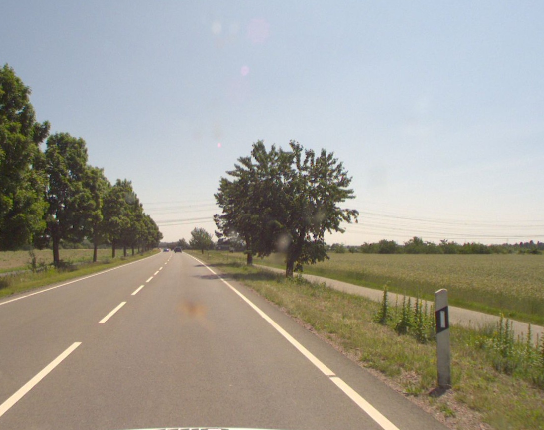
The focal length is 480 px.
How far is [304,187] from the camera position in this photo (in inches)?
1061

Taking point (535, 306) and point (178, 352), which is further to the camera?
point (535, 306)

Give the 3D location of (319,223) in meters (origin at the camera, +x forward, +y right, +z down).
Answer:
(26.69, 2.31, 0.50)

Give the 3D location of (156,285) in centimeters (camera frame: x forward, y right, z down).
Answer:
(1850, -462, 276)

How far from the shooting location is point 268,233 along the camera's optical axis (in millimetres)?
25306

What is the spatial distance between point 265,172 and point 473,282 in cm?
1091

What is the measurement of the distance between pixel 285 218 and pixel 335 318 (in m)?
16.4

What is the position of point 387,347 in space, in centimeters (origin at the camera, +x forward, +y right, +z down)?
(739, 162, 192)

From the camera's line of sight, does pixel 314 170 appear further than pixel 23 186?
Yes

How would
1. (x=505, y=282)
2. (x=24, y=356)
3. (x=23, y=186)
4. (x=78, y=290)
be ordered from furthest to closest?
(x=505, y=282) > (x=23, y=186) > (x=78, y=290) > (x=24, y=356)

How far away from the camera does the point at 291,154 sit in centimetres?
2667

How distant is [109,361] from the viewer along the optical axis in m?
6.17

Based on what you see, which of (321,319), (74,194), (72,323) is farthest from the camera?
(74,194)

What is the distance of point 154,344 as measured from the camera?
7255 mm

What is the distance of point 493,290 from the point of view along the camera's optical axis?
2150cm

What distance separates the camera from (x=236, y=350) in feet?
22.8

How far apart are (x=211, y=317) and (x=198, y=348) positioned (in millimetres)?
3190

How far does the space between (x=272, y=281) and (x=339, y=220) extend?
9.55 meters

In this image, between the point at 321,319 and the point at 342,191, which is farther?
the point at 342,191

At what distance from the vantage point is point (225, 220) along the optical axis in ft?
144

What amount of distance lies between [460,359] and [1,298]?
41.5ft

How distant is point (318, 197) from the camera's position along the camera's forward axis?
30.1 meters

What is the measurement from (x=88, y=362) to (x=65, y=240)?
31.5 metres
